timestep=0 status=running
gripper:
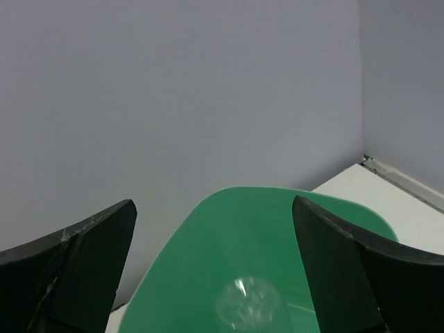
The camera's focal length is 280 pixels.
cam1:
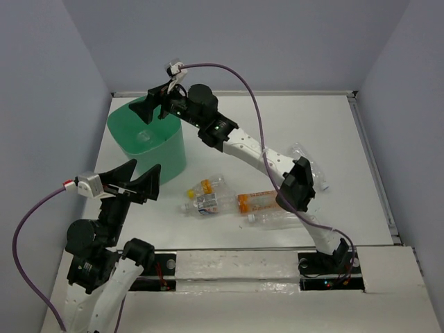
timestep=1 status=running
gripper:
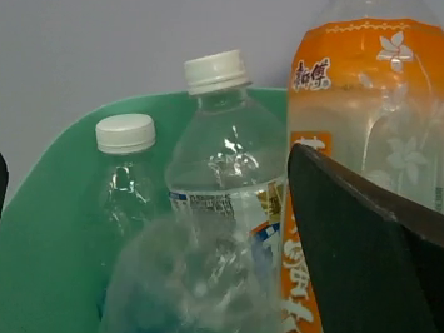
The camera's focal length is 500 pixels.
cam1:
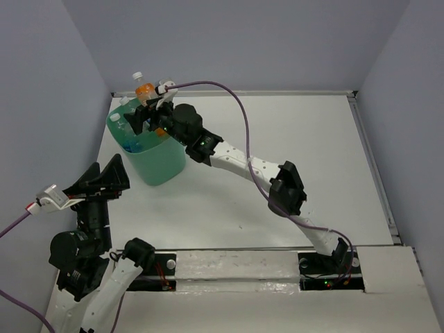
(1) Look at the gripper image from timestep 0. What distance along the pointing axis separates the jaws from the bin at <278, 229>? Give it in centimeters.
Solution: 6.6 centimetres.
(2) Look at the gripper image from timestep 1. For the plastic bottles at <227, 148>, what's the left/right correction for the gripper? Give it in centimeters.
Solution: 3.5 centimetres right.
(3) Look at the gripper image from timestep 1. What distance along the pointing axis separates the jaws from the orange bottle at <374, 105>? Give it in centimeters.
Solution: 2.2 centimetres.
